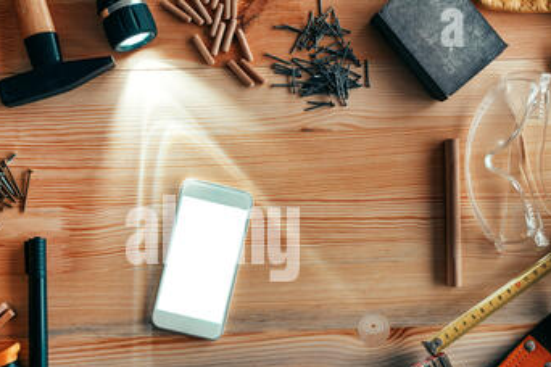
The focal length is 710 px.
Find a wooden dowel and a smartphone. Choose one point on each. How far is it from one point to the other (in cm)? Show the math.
Wooden dowel: at (453, 214), depth ~ 66.4 cm
Smartphone: at (202, 259), depth ~ 66.1 cm
Offset in the image plane ~ 23.9 cm
Depth offset = 66.4 - 66.1 = 0.3 cm
Distance = sqrt(offset in the image plane**2 + depth offset**2) = sqrt(23.9**2 + 0.3**2) = 23.9 cm
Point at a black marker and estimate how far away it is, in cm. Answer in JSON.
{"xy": [37, 309], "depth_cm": 64.3}
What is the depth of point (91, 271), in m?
0.661
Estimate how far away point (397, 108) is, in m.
0.674
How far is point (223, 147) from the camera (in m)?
0.669
